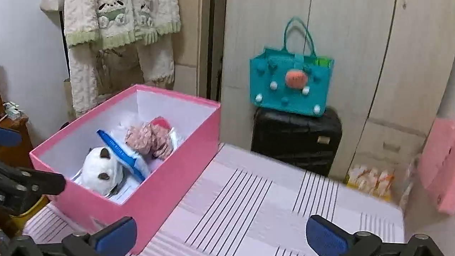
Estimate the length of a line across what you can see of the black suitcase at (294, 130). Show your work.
Physical size ≈ 35.3 cm
Edges: (254, 116), (338, 146)
Apparent size = sqrt((338 - 254)^2 + (146 - 116)^2) = 89 px
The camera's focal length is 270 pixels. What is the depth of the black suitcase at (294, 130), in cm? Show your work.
Distance = focal length * physical size / apparent size = 270 * 35.3 / 89 = 107.1 cm
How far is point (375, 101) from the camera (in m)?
1.02
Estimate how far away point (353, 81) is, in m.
1.01
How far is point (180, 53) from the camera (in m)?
1.32
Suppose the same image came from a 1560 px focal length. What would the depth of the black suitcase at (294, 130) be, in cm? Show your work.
Distance = focal length * physical size / apparent size = 1560 * 35.3 / 89 = 618.7 cm
